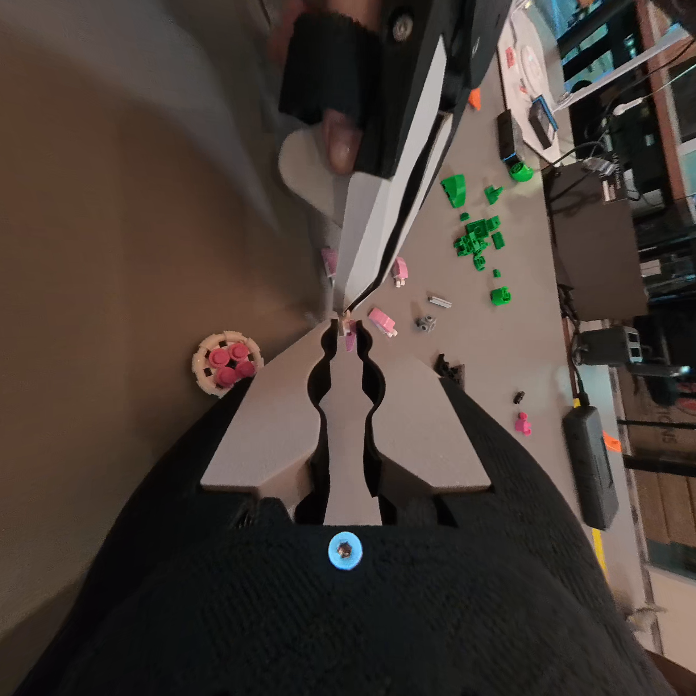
Query: From this vantage point, how far off is point [115, 201]?
Result: about 11.2 cm
Query: Compute the norm of the vector from point [341, 369] to point [115, 201].
Result: about 12.2 cm
Query: Is the separation between point [198, 558] and the camera under 10 cm? Reply YES or NO.
Result: YES
